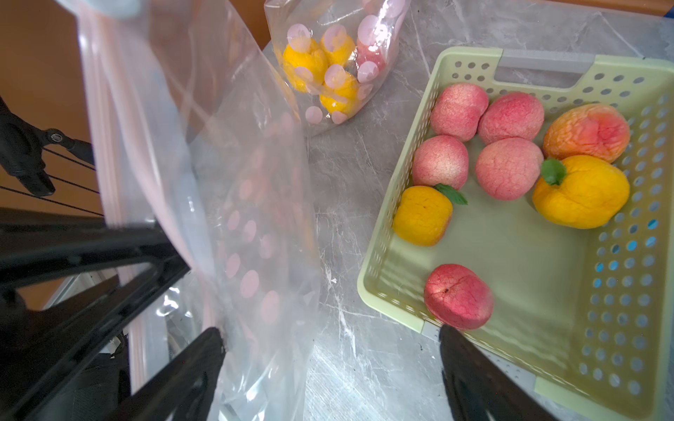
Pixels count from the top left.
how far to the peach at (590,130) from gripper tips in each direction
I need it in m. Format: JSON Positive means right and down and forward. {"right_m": 0.253, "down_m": -0.046, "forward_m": 0.176}
